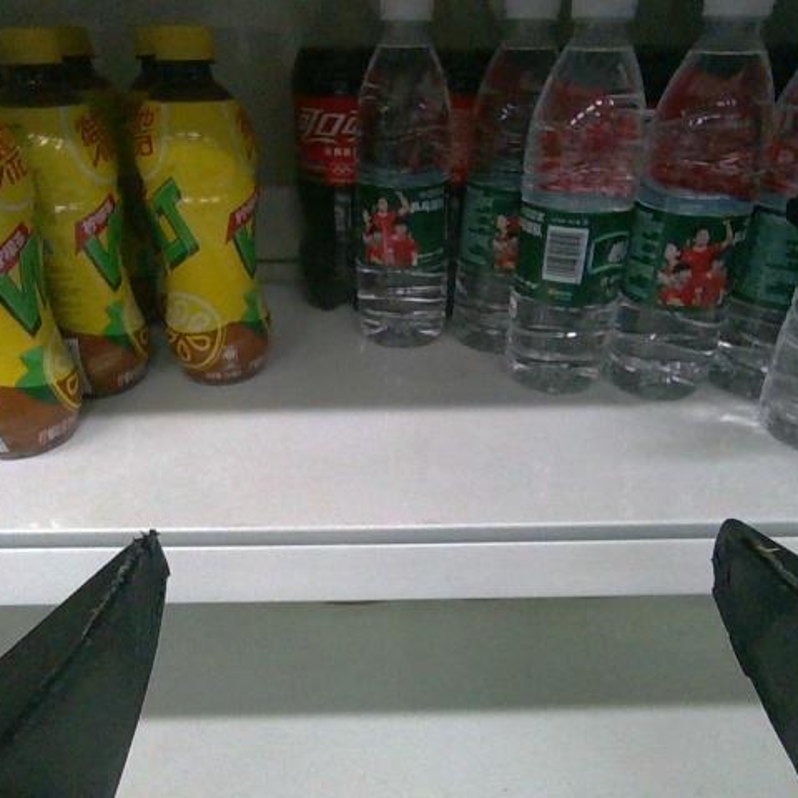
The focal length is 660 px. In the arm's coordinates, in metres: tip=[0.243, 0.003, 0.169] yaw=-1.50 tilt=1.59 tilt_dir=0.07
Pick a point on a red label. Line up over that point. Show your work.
Red label: pixel (326, 167)
Where the gripper would land: below the picture
Error right in the picture: about -0.038 m
Error up in the picture: about 0.420 m
Picture right, in the arm's axes = (cos(yaw), sin(yaw)) = (cos(-1.50), sin(-1.50)) = (0.071, -0.997)
Picture up, in the arm's axes = (-sin(yaw), cos(yaw)) = (0.997, 0.071)
Move = error right * picture right + error up * picture up = -0.038 * (0.071, -0.997) + 0.420 * (0.997, 0.071) = (0.416, 0.068) m
Goal = tip + move = (0.243, 0.003) + (0.416, 0.068) = (0.659, 0.071) m
Distance to move = sqrt(0.416^2 + 0.068^2) = 0.422 m
Lined up to begin with (within 0.02 m)? 0.422 >= 0.02, so no
